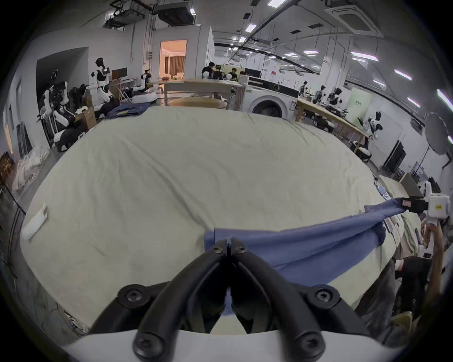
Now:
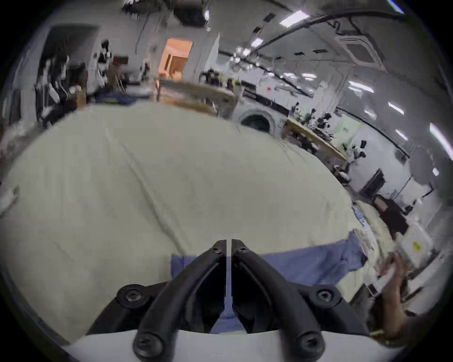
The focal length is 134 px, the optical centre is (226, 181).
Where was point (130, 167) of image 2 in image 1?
[155, 170]
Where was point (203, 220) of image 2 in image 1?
[231, 207]
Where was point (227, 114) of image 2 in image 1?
[236, 105]
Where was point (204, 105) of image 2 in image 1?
[213, 100]
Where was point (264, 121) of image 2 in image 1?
[275, 106]
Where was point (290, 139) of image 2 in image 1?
[304, 120]
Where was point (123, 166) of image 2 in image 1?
[148, 170]
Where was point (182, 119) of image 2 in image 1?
[195, 118]
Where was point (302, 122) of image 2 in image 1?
[314, 101]
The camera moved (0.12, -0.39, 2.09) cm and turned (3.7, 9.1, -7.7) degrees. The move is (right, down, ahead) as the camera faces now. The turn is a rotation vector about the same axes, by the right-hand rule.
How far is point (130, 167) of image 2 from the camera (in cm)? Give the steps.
Match in image 1: (155, 170)
Lens distortion: too large to triangulate
Depth ≈ 26.9 cm
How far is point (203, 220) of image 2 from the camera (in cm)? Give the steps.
Match in image 1: (231, 207)
Lens distortion: small
Without the rotation = (231, 207) rotated by (-3.7, -9.1, 7.7) degrees = (205, 215)
Shift in y = 215 - 220 = -5 px, too small to triangulate
Depth ≈ 25.4 cm
